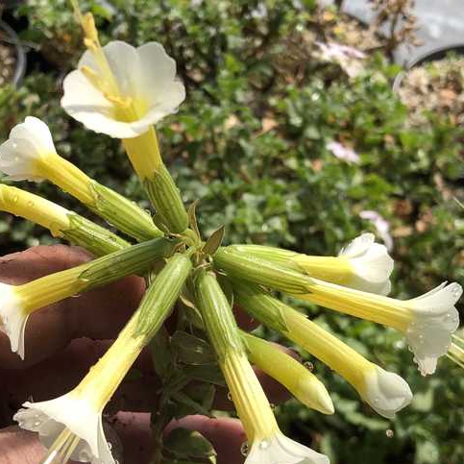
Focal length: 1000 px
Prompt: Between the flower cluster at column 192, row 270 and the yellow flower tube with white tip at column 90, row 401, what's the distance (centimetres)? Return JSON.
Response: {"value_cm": 4.4}

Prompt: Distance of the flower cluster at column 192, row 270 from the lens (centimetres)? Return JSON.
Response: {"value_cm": 25.0}

